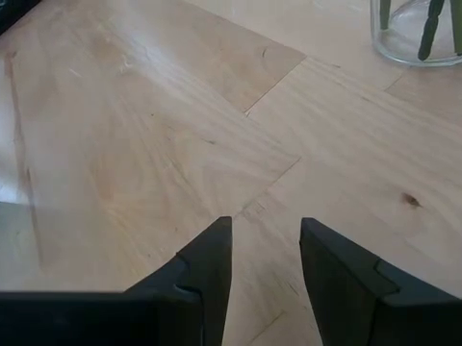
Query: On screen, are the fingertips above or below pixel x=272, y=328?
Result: above
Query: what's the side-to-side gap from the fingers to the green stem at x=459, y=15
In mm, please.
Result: right by 82 millimetres
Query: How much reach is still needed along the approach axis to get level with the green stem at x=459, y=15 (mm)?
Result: 49 millimetres
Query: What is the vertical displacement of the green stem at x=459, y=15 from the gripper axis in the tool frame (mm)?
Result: up by 73 millimetres
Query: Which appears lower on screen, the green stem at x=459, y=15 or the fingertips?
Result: the fingertips
